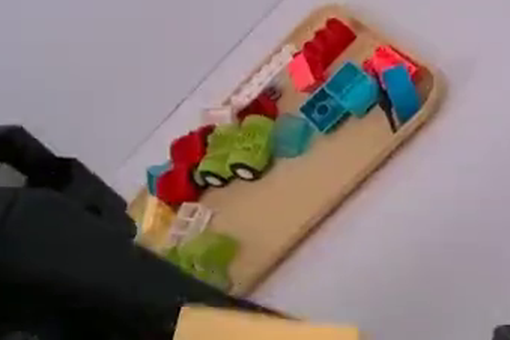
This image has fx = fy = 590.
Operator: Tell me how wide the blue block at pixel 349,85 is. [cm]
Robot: Approximately 3.3 centimetres.
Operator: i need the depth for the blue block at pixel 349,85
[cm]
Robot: Approximately 50.6 centimetres.
